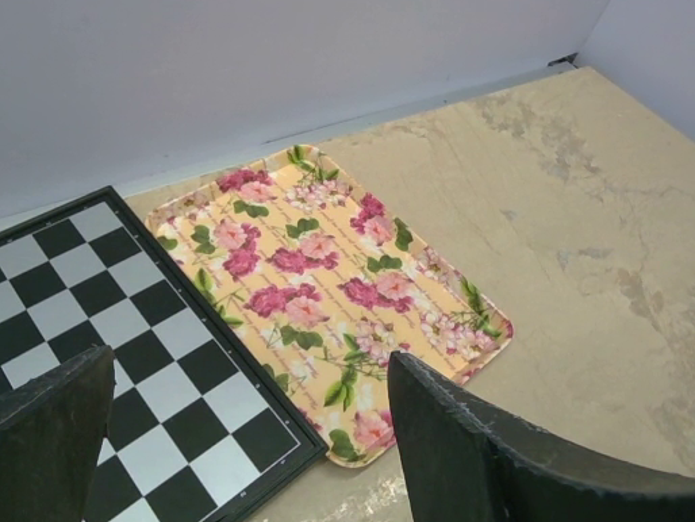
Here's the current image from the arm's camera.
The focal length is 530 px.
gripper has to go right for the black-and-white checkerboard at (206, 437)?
Nope.
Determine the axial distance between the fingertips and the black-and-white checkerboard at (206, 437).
8.3 centimetres forward.
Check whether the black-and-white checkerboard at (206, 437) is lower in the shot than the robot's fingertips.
Yep.
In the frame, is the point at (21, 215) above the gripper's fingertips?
Yep.
